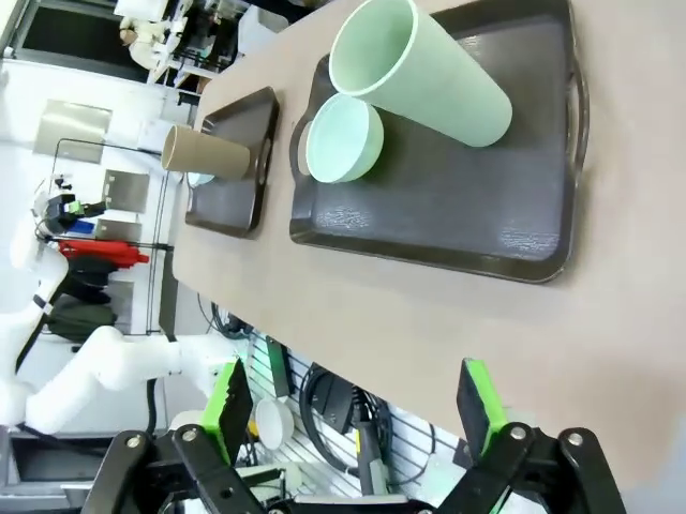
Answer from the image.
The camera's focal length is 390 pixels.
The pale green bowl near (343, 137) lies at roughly 44.3 centimetres from the camera.
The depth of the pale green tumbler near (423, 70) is 23.2 centimetres.
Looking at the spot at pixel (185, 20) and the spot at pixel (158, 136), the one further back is the spot at pixel (158, 136).
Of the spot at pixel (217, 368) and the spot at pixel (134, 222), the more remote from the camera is the spot at pixel (134, 222).
